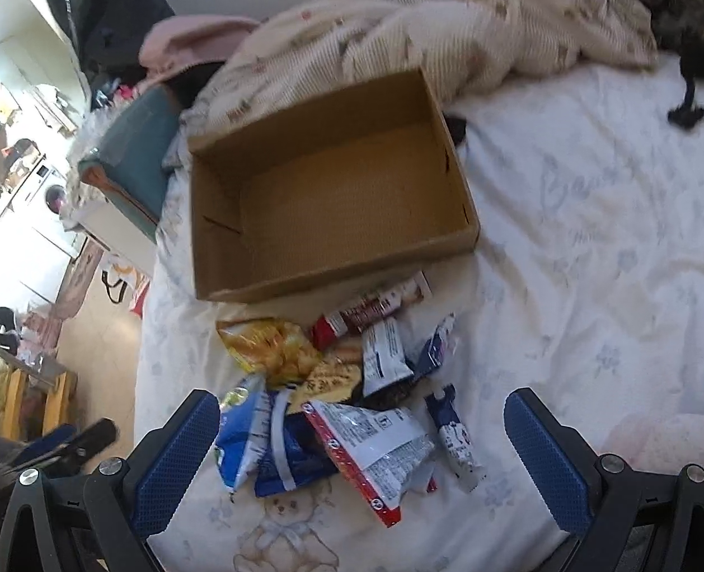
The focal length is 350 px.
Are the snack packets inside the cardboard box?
No, they are lying on the sheet beside it.
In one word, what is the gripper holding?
Nothing
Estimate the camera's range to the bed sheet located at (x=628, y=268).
approximately 24.8 centimetres
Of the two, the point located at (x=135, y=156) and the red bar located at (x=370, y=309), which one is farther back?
the point located at (x=135, y=156)
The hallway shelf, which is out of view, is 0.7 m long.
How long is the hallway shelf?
0.7 m
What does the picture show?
An open gripper is above a bed with a cardboard box and a pile of colourful snack packets on a white patterned sheet.
